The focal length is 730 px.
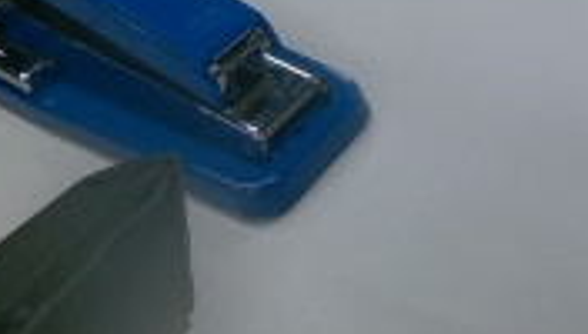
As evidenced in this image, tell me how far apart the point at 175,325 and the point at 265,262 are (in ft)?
0.290

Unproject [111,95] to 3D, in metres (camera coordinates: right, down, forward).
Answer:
(-0.049, -0.020, 0.215)

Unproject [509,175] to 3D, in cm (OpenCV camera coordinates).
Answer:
(5.6, 0.2, 18.2)

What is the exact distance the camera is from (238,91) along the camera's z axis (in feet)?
0.639

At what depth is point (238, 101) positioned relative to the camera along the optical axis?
0.193m

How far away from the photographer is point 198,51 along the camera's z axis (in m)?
0.182

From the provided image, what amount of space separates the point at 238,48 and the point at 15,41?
83 mm

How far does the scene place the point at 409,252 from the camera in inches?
6.86

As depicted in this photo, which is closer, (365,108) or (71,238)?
(71,238)

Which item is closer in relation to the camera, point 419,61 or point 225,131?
point 225,131

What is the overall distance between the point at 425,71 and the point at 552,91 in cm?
3.9

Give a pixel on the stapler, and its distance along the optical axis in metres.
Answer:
(141,38), 0.189 metres

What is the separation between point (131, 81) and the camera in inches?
8.27

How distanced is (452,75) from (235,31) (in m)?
0.066

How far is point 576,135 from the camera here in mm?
186

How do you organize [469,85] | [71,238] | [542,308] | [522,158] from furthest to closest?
[469,85] > [522,158] > [542,308] > [71,238]

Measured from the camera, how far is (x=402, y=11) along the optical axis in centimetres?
23.5

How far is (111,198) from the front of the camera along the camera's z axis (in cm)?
8.6
